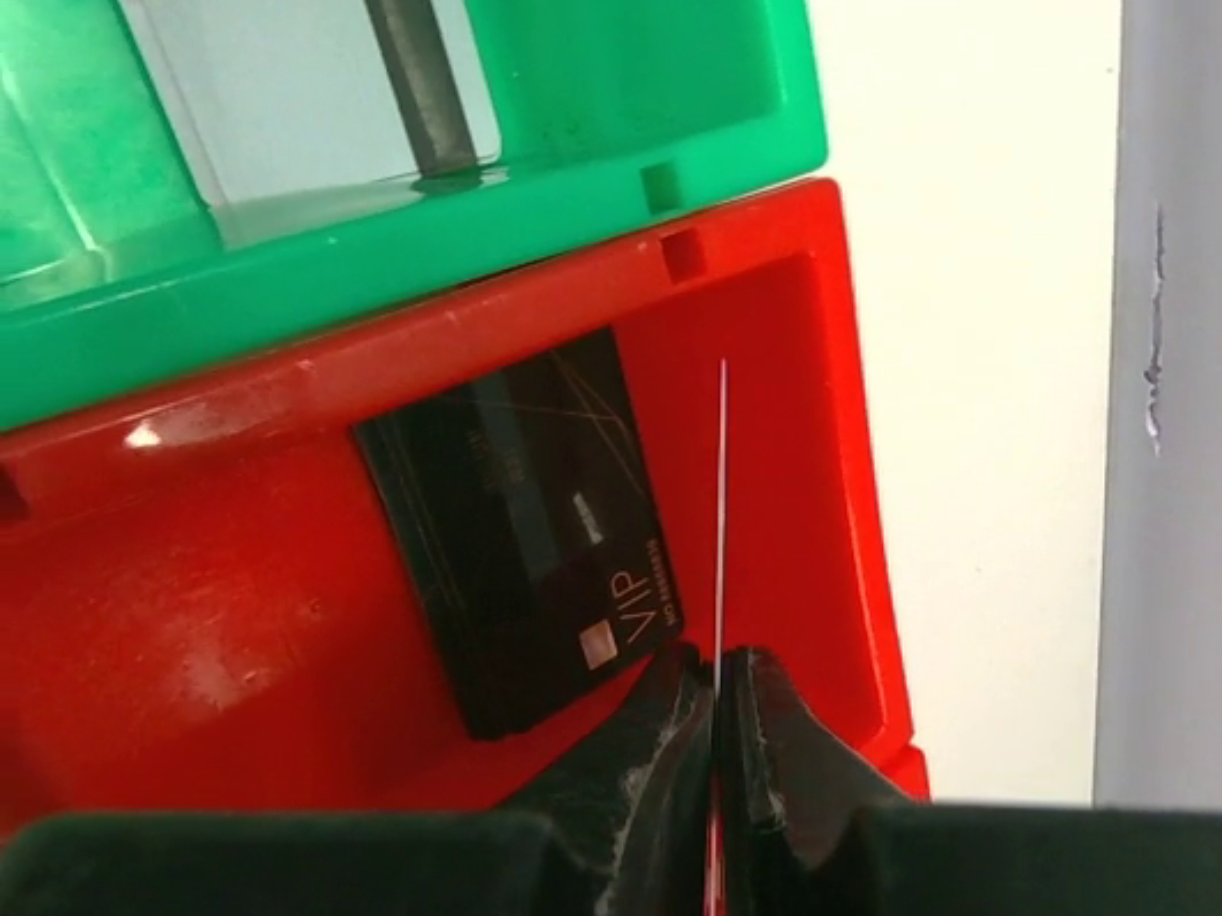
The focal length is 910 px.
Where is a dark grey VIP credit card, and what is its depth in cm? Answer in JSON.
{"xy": [514, 482], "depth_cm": 19.6}
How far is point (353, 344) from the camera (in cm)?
10.4
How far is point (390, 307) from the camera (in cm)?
10.9
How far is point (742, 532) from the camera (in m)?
0.195
